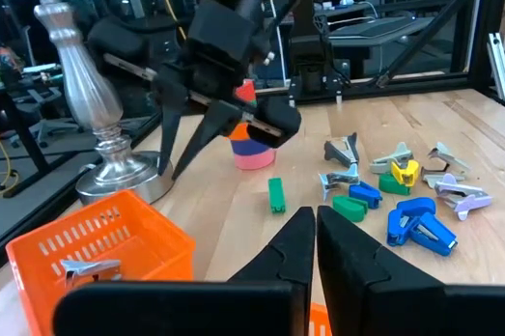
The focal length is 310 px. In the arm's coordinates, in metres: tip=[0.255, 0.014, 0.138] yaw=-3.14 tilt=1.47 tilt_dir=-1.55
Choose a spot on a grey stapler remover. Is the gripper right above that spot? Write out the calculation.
Grey stapler remover: at (87, 268)
Going straight down, the gripper lands: below the picture
Offset right in the picture ≈ -0.207 m
Offset up in the picture ≈ 0.122 m
Picture right, in the arm's axes = (cos(yaw), sin(yaw)) = (cos(-3.14), sin(-3.14)) = (-1.000, -0.002)
Picture up, in the arm's axes = (-sin(yaw), cos(yaw)) = (0.002, -1.000)
Move = offset right × picture right + offset up × picture up = -0.207 × (-1.000, -0.002) + 0.122 × (0.002, -1.000) = (0.207, -0.122) m
Target = tip + move = (0.255, 0.014) + (0.207, -0.122) = (0.462, -0.108) m
Distance to move = √(0.207² + (-0.122)²) = 0.240 m
Lined up (within 0.02 m)? 0.240 ≥ 0.02, so no
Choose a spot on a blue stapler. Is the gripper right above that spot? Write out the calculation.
Blue stapler: at (421, 229)
Going straight down, the gripper lands: below the picture
Offset right in the picture ≈ 0.105 m
Offset up in the picture ≈ 0.148 m
Picture right, in the arm's axes = (cos(yaw), sin(yaw)) = (cos(-3.14), sin(-3.14)) = (-1.000, -0.002)
Picture up, in the arm's axes = (-sin(yaw), cos(yaw)) = (0.002, -1.000)
Move = offset right × picture right + offset up × picture up = 0.105 × (-1.000, -0.002) + 0.148 × (0.002, -1.000) = (-0.105, -0.148) m
Target = tip + move = (0.255, 0.014) + (-0.105, -0.148) = (0.150, -0.134) m
Distance to move = √((-0.105)² + (-0.148)²) = 0.181 m
Lined up (within 0.02 m)? 0.181 ≥ 0.02, so no
